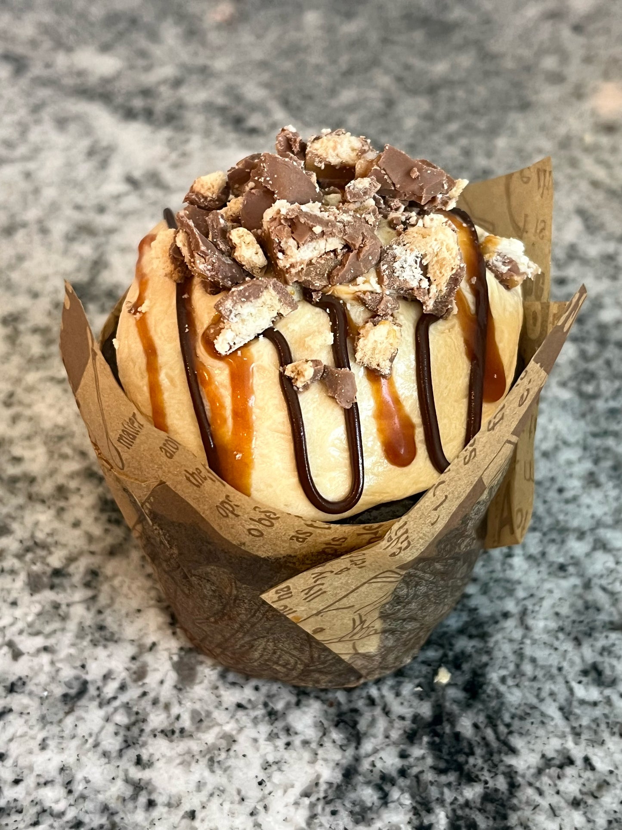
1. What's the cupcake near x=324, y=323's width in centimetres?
The true width of the cupcake near x=324, y=323 is 6.8 cm.
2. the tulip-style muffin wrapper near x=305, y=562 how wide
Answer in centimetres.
Edge to edge, the tulip-style muffin wrapper near x=305, y=562 spans 8.8 cm.
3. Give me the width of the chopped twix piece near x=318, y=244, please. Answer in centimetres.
In reality, the chopped twix piece near x=318, y=244 is 1.4 cm wide.
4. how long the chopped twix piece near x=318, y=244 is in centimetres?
Lengthwise, the chopped twix piece near x=318, y=244 comes in at around 1.9 cm.
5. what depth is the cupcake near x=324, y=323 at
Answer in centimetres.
In camera coordinates, the cupcake near x=324, y=323 has a depth of 21.0 cm.
